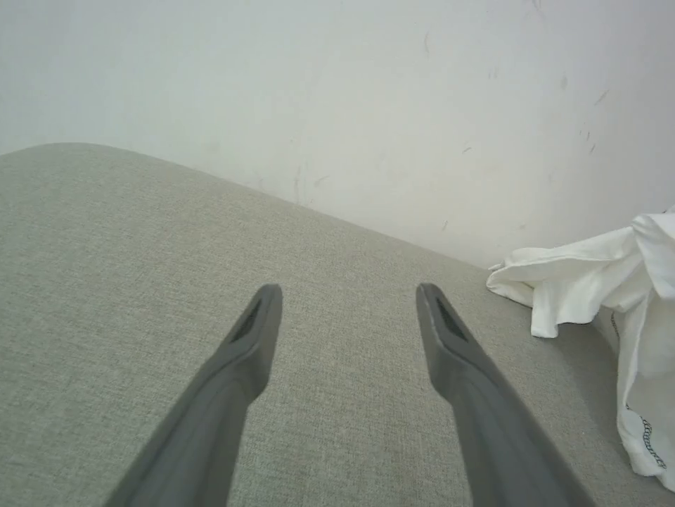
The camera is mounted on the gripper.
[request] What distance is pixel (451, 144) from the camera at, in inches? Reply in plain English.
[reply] Looking through the camera, pixel (451, 144) is about 20.2 inches away.
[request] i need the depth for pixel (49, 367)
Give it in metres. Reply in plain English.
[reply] Pixel (49, 367) is at a depth of 0.181 metres.
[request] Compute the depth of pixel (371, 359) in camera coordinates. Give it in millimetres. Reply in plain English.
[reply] The range from the camera to pixel (371, 359) is 240 millimetres.
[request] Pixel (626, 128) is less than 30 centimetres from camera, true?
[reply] no
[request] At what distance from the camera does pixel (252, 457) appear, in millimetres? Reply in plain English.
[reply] Seen from the camera, pixel (252, 457) lies at a depth of 173 millimetres.
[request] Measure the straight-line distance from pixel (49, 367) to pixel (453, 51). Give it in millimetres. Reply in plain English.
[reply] The Euclidean distance from pixel (49, 367) to pixel (453, 51) measures 523 millimetres.
